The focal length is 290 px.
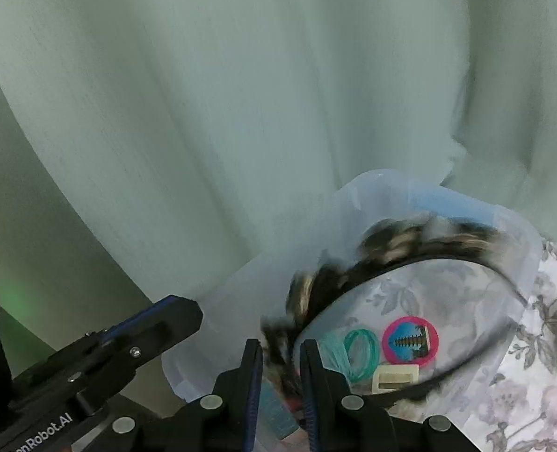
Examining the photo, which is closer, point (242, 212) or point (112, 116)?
point (112, 116)

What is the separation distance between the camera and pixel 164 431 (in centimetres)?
6.2

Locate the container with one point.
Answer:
[505, 242]

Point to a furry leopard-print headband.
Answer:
(404,242)

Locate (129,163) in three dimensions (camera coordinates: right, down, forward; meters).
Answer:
(-0.114, -0.053, 0.200)

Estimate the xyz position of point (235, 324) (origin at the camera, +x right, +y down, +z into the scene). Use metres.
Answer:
(-0.038, 0.088, 0.245)

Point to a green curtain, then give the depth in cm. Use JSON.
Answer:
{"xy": [225, 105], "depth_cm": 24.5}

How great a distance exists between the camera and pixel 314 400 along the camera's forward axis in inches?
3.05

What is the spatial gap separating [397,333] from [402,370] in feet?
0.213

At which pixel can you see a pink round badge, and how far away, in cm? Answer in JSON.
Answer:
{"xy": [410, 340], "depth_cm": 29.7}

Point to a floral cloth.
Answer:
(553,433)

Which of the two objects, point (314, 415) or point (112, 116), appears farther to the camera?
point (112, 116)

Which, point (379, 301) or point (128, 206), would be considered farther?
point (379, 301)

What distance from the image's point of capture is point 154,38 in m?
0.183

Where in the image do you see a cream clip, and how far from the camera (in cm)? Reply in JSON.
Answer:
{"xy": [394, 378], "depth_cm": 24.8}

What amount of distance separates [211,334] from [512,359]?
1.121ft

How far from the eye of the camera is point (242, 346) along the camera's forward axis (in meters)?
0.254

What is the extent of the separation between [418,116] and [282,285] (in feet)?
0.956

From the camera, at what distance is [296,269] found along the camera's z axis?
275 mm

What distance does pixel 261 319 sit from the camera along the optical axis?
0.261 meters

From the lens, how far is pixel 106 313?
26.4cm

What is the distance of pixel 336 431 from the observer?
0.065 m

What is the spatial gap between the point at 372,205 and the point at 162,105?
239 millimetres
